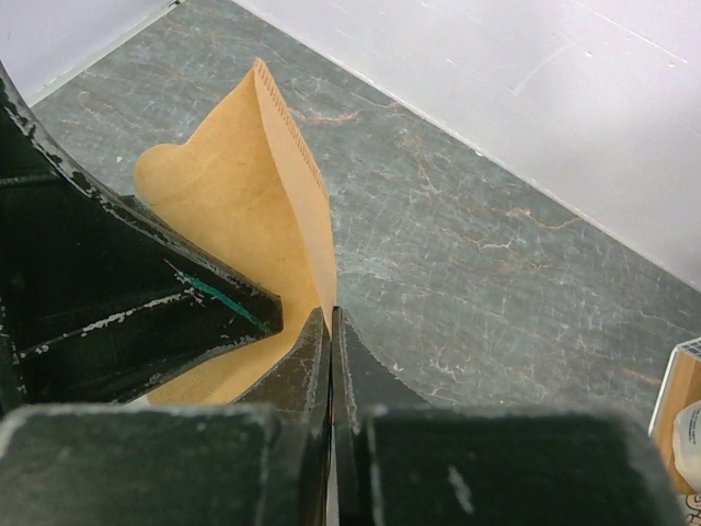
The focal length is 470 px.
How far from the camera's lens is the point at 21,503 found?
3.0 centimetres

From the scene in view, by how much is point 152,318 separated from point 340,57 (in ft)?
2.206

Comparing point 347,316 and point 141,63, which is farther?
point 141,63

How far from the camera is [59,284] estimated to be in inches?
4.48

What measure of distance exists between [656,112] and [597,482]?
0.597 m

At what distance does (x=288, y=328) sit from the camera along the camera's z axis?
15.8 centimetres

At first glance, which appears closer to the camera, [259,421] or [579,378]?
[259,421]

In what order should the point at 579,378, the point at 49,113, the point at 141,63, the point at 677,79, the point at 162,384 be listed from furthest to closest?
the point at 141,63 → the point at 49,113 → the point at 579,378 → the point at 677,79 → the point at 162,384

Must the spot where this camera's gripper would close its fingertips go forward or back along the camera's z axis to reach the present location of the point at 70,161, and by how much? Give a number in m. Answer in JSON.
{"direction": "back", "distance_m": 0.043}

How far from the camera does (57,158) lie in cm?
10.3

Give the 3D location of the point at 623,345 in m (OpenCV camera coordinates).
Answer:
(0.336, 0.102, 0.586)

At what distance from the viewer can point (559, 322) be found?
0.587 meters

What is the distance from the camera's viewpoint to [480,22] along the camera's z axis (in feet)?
1.815

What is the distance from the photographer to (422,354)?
0.546 metres

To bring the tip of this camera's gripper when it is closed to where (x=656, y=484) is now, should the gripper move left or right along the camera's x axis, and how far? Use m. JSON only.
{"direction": "right", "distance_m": 0.027}

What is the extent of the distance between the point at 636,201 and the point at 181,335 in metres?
0.626

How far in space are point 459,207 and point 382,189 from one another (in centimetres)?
10.6

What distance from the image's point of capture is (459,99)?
647 millimetres

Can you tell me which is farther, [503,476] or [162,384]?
[162,384]

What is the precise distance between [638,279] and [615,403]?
0.176m

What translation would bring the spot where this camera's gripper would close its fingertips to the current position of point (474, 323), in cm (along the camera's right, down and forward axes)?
(15.5, 5.5, 42.2)

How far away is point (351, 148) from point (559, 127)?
267mm

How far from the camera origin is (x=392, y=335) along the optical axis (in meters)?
0.551

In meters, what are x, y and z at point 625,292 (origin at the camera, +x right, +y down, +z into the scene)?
(0.358, 0.038, 0.620)

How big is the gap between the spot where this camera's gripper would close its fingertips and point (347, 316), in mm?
406

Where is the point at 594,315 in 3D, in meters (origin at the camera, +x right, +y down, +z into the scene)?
(0.306, 0.065, 0.599)

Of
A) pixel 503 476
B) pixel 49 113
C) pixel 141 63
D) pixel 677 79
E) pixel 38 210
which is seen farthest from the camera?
pixel 141 63
